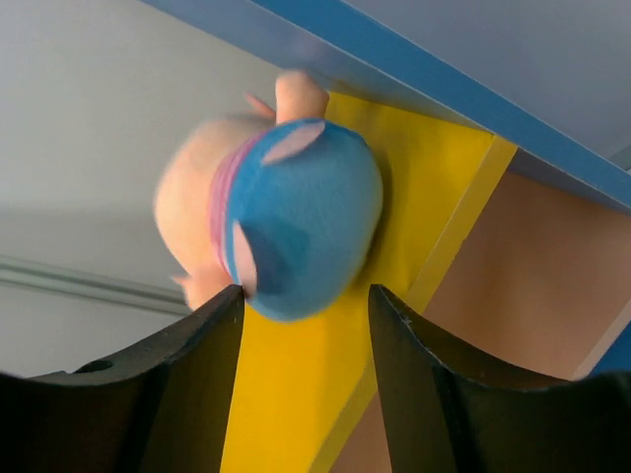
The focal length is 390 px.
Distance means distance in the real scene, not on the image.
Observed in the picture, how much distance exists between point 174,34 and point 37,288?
1.437ft

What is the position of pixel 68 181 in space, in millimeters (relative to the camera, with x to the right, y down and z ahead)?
(-260, -61, 404)

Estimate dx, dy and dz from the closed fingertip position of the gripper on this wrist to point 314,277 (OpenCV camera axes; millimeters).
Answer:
(3, -4, 14)

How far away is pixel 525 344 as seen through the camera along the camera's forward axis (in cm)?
24.5

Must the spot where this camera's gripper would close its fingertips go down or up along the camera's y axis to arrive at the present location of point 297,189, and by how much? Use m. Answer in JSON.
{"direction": "up", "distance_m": 0.040}

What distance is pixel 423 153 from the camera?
0.168 m

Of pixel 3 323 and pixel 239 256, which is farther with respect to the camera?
pixel 3 323

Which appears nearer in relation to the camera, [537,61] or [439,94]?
[439,94]

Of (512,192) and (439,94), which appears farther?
(512,192)

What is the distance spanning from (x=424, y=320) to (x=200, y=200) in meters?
0.141

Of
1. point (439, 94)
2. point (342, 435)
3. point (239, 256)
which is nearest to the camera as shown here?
point (439, 94)

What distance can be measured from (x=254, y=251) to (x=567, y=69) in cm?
29.9

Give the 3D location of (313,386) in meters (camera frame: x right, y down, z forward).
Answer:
(-0.001, 0.076, 0.198)

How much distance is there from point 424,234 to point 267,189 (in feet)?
0.213

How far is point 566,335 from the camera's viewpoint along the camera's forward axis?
0.224 m

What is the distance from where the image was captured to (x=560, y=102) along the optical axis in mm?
325

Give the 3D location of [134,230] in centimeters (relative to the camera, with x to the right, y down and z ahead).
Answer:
(-21.9, -1.2, 46.6)

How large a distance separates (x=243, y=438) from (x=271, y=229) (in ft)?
0.588

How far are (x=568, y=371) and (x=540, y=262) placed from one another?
0.227 feet

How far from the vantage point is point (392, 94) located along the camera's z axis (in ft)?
0.505

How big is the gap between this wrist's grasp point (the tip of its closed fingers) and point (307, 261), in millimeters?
16

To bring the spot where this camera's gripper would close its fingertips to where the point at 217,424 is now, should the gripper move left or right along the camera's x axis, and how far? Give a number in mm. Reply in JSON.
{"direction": "left", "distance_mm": 24}

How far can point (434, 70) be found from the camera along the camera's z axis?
118mm

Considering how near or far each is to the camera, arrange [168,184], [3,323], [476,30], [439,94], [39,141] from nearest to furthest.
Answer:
[439,94] < [168,184] < [476,30] < [39,141] < [3,323]

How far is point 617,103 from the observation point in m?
0.326

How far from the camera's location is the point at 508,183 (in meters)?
0.292

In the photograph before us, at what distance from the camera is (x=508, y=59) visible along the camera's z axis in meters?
0.292
